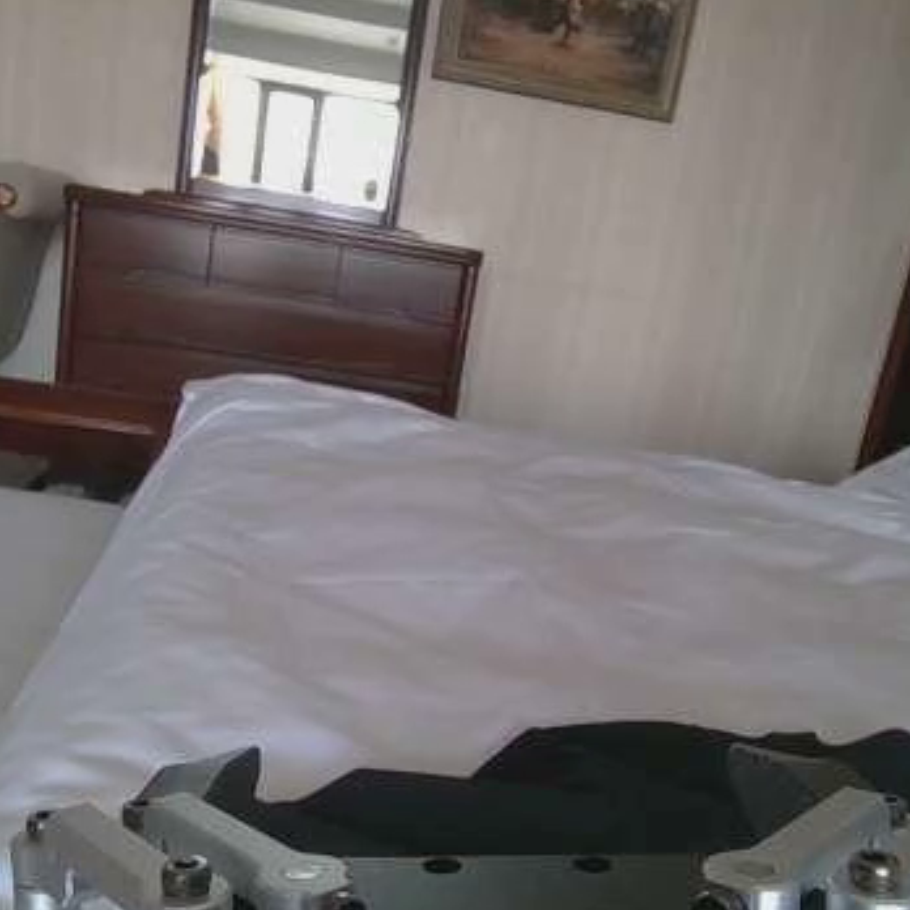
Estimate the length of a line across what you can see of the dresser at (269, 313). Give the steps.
True size ~ 113.7 cm
Opposite edges: (65, 280), (465, 346)
Size in the image = sqrt((465 - 65)**2 + (346 - 280)**2) = 405 px
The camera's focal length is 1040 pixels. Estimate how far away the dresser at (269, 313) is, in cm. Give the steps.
Distance = focal length * true size / size in the image = 1040 * 113.7 / 405 = 292.0 cm
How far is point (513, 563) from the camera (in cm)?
83.6
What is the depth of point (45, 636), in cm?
99.0
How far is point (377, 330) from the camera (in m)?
2.986
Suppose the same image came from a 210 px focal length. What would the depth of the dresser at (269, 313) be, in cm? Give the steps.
Distance = focal length * true size / size in the image = 210 * 113.7 / 405 = 59.0 cm
